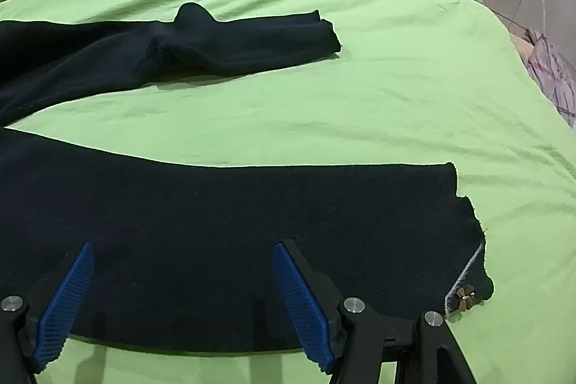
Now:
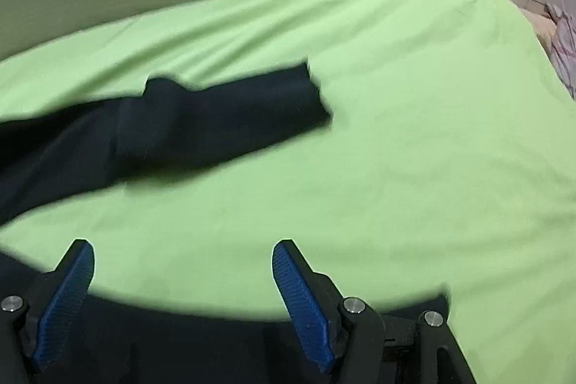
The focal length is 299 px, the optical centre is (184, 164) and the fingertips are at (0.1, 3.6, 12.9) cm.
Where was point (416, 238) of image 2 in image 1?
[416, 134]
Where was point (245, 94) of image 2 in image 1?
[267, 27]
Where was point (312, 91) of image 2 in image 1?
[327, 27]
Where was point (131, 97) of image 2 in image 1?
[160, 22]
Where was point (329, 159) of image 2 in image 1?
[339, 77]
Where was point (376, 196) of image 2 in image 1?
[379, 104]
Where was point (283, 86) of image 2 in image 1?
[301, 24]
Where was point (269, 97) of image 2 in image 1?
[289, 30]
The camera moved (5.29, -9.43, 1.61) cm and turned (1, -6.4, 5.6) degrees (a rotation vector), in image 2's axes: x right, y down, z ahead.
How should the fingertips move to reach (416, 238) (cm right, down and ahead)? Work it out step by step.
Same point in image 1: (416, 134)
Lens distortion: too large to triangulate
Depth by eye ≈ 17.0 cm
Right of the camera ≈ 17.5 cm
Down from the camera ≈ 5.6 cm
Offset = (right, down, depth) - fingertips = (17.5, 5.6, 17.0) - (0.1, 3.6, 12.9) = (17.4, 2.0, 4.1) cm
Would closing now pinch that exact spot? no
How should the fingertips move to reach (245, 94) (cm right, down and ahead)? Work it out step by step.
Same point in image 1: (267, 27)
Lens distortion: too large to triangulate
Depth by eye ≈ 29.9 cm
Right of the camera ≈ 6.3 cm
Down from the camera ≈ -7.3 cm
Offset = (right, down, depth) - fingertips = (6.3, -7.3, 29.9) - (0.1, 3.6, 12.9) = (6.2, -10.9, 17.0) cm
Would closing now pinch that exact spot? no
